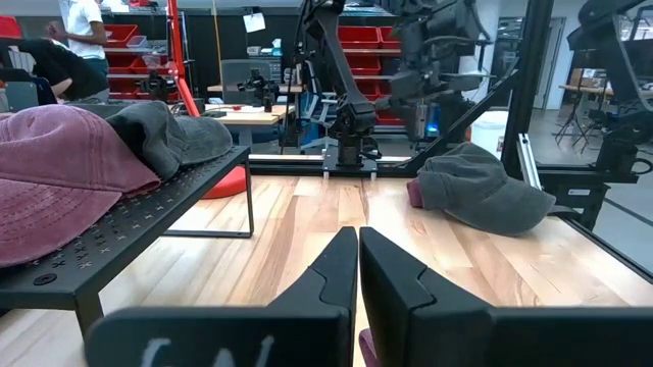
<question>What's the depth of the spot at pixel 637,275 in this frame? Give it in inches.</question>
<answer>Approximately 16.2 in.</answer>
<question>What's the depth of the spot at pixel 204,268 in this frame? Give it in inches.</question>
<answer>It's 16.6 in away.</answer>
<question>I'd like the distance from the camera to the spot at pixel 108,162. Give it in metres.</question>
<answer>Roughly 0.269 m from the viewpoint.</answer>
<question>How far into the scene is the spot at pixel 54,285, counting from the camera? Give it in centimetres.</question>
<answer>The camera is 16.9 cm from the spot at pixel 54,285.</answer>
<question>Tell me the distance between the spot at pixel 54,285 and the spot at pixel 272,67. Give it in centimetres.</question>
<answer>They're about 288.1 cm apart.</answer>
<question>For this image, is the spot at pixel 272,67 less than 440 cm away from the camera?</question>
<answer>yes</answer>
